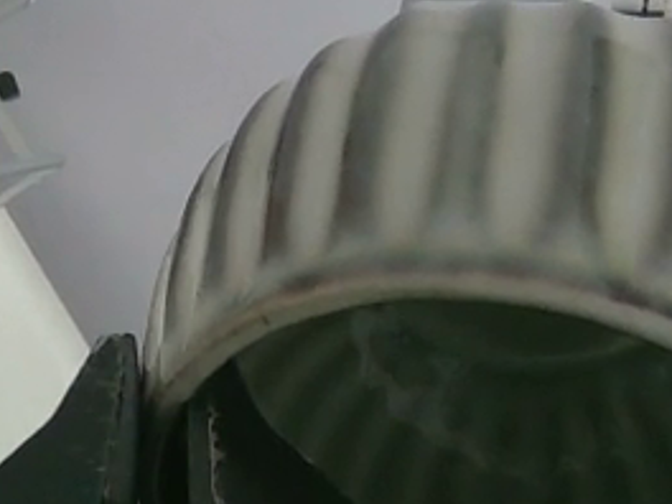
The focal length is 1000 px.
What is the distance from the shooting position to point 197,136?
801 millimetres

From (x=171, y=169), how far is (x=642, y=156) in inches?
28.59

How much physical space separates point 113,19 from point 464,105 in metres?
0.71

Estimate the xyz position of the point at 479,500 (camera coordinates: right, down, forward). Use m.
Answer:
(0.022, 0.039, 0.164)

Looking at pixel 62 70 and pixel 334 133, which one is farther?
pixel 62 70

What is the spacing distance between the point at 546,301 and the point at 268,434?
1.20 inches

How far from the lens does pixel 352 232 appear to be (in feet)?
0.34

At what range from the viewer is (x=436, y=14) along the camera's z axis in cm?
11.8

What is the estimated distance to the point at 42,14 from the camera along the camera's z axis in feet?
2.52

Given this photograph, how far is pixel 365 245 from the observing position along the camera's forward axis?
101mm

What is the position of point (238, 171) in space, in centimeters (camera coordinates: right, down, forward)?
(-1.2, -1.0, 12.0)

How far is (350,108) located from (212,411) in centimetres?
3.7

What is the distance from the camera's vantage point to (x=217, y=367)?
0.395 ft

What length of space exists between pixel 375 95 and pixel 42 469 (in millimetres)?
53

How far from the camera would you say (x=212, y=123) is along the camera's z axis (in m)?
0.80

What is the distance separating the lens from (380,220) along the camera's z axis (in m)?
0.10

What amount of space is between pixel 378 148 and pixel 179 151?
2.339 ft

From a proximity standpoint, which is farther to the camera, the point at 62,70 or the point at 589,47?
the point at 62,70

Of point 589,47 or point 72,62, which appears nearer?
point 589,47

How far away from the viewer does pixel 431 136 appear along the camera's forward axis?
106mm

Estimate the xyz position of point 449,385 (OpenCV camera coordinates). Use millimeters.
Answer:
(18, 22, 168)
